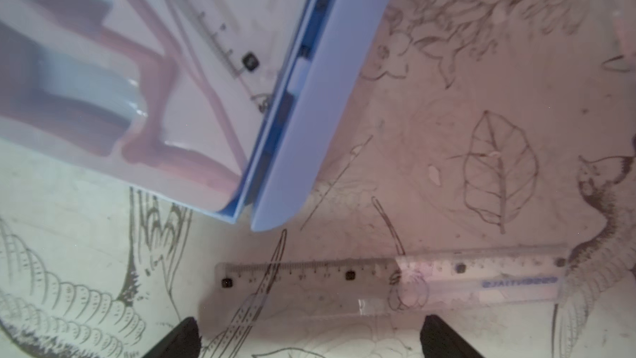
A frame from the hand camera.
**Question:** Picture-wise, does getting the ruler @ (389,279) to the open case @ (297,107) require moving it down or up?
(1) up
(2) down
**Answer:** 1

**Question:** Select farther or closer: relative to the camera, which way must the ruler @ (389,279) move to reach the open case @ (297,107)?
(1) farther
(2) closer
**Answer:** 2

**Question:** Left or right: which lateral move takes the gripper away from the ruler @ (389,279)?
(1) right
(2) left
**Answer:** 2

